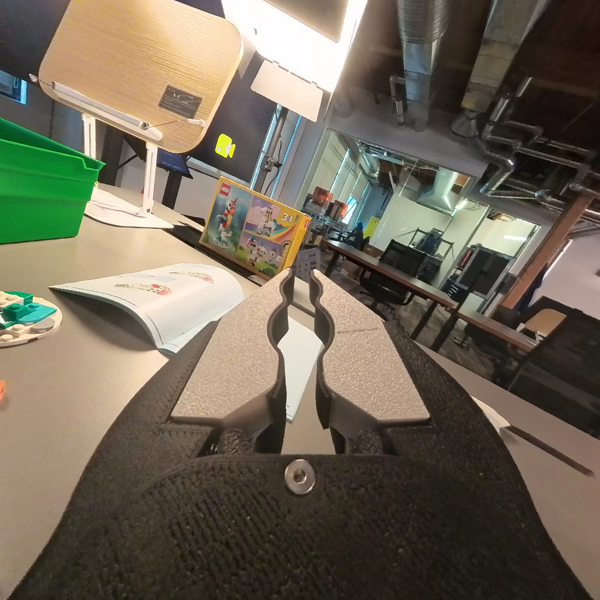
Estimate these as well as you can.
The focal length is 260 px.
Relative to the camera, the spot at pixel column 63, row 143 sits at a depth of 215.5 centimeters.
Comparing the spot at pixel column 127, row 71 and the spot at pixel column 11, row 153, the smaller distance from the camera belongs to the spot at pixel column 11, row 153.
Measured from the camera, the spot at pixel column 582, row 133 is 333.4 centimeters away.
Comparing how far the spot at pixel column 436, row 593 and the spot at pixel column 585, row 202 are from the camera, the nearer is the spot at pixel column 436, row 593.
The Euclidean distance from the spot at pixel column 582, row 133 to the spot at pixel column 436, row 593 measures 540.6 centimeters.
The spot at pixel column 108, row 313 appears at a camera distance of 23.9 centimeters.
